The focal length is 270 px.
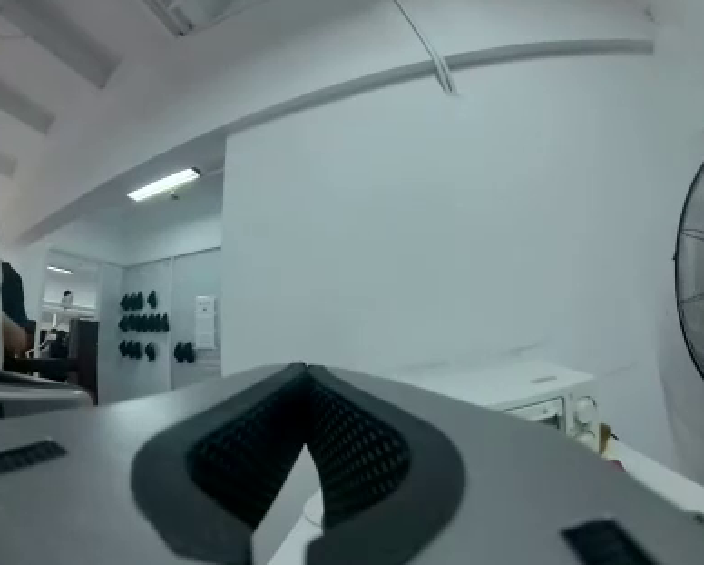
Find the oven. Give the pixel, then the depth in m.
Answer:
(537, 395), 0.436 m

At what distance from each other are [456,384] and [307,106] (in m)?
1.15

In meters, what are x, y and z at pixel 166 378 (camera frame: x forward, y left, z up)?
(3.170, 2.445, -1.398)

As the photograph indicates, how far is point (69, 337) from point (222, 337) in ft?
4.41

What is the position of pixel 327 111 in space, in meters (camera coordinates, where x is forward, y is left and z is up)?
(0.993, 0.087, 0.706)

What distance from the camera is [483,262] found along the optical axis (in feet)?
2.67

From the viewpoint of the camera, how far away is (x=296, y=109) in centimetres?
103.0

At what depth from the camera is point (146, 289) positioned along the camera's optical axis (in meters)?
3.46

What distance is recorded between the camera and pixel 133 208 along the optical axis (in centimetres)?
358.6

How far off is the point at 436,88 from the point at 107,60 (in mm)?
3016

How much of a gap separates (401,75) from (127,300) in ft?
15.49

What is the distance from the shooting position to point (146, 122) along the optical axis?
1221 millimetres

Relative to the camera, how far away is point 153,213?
137.69 inches

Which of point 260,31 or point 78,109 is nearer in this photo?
point 260,31

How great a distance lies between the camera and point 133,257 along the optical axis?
11.758ft

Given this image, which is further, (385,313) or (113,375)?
(113,375)

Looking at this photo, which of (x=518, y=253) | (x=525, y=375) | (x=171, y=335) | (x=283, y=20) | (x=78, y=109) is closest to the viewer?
(x=525, y=375)

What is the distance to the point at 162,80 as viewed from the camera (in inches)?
49.51
